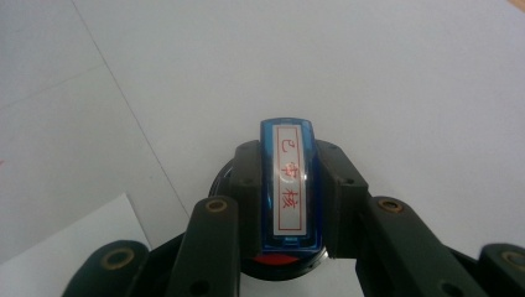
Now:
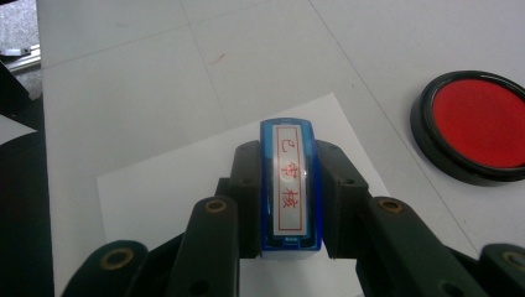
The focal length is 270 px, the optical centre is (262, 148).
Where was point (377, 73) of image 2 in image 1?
[179, 156]
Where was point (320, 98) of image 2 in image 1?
[113, 200]
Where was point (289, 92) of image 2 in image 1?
[78, 198]
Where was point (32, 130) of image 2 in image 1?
out of view
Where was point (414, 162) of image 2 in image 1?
hidden
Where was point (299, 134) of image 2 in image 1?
moved
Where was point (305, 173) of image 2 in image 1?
moved
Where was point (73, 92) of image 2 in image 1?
out of view
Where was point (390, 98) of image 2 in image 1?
[192, 185]
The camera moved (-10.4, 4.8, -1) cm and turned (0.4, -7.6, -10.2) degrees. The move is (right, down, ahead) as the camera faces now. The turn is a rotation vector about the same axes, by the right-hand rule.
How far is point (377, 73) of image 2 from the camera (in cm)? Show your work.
Same point in image 1: (179, 156)
Lens distortion: small
With the camera's turn undone = (179, 156) rotated by (-0.4, 7.6, 10.2) degrees = (216, 146)
Parallax in x = 216 - 377 = -161 px
Pixels from centre = 216 - 262 = -46 px
Depth = (focal length × move right - pixels from centre × move ahead) / parallax = (270 × (-10.4) - (-46) × (-1)) / (-161) = (-2808 - 46) / (-161) = -2854 / (-161) = 17.7 cm
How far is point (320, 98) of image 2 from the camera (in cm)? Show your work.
Same point in image 1: (113, 200)
Lens distortion: small
With the camera's turn undone = (113, 200) rotated by (-0.4, 7.6, 10.2) degrees = (150, 176)
Parallax in x = 150 - 320 = -170 px
Pixels from centre = 150 - 262 = -112 px
Depth = (focal length × move right - pixels from centre × move ahead) / parallax = (270 × (-10.4) - (-112) × (-1)) / (-170) = (-2808 - 112) / (-170) = -2920 / (-170) = 17.2 cm
